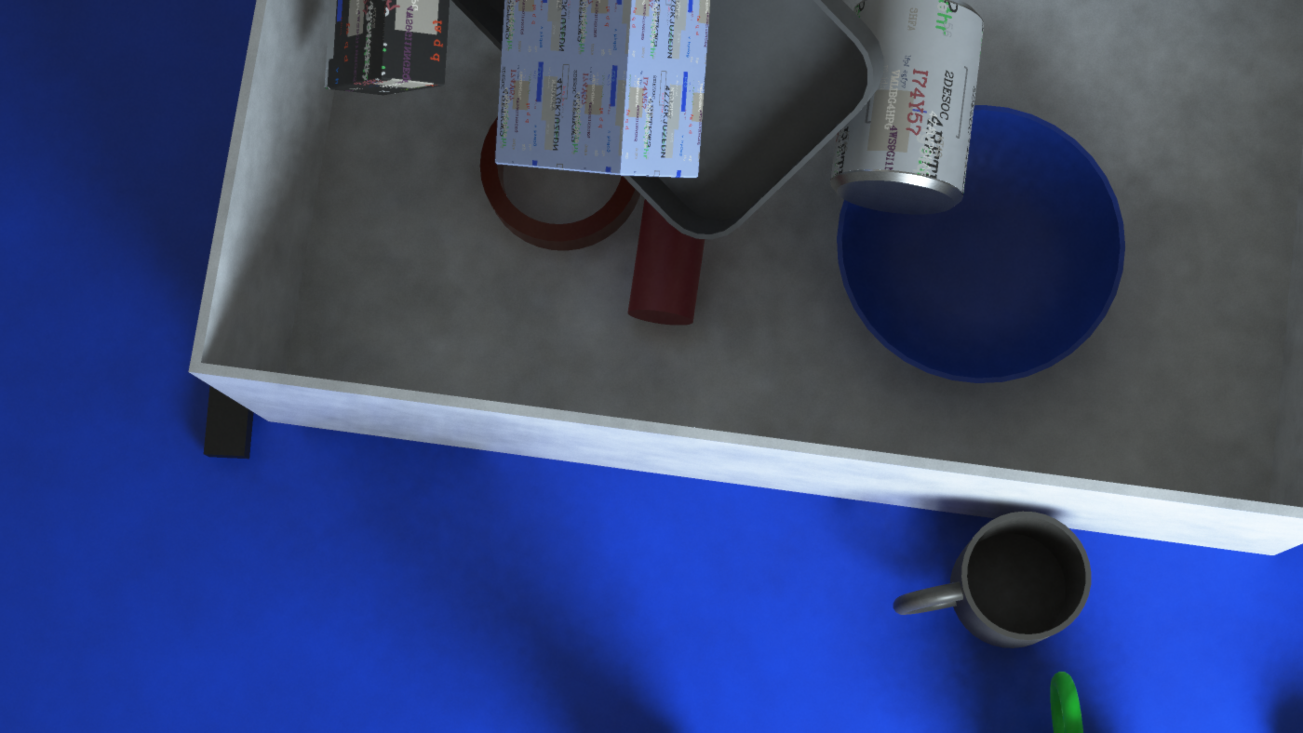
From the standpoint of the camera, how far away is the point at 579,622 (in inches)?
48.90

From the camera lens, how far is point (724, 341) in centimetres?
126.3

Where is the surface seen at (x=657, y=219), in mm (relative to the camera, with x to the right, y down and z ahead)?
(4, -86, 1241)

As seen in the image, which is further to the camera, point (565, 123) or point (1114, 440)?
point (1114, 440)

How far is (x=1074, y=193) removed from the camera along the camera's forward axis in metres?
1.236

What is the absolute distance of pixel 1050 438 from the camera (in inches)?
48.79

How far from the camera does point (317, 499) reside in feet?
4.155

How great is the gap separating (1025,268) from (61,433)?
1.940 ft

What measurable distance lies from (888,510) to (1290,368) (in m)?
0.245

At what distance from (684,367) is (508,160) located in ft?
0.673

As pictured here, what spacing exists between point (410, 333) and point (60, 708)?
0.305 metres

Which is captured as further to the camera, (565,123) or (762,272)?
(762,272)

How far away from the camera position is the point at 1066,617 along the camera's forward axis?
1.157 metres

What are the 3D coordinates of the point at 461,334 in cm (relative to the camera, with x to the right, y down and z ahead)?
(-11.5, -1.9, 127.5)

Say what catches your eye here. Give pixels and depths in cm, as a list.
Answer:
- can (913,109): 114.7 cm
- cylinder (664,272): 123.3 cm

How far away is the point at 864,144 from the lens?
1152mm

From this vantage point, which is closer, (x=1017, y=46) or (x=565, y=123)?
(x=565, y=123)

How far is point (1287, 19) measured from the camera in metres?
1.275
